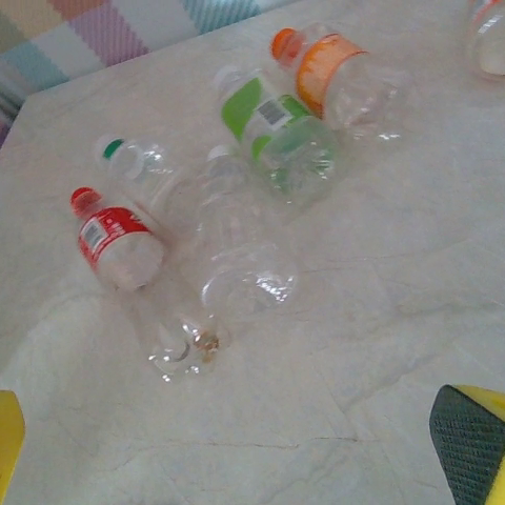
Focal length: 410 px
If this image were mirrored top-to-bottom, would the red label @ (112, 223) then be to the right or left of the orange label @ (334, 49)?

left

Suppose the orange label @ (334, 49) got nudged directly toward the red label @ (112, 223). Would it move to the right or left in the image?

left

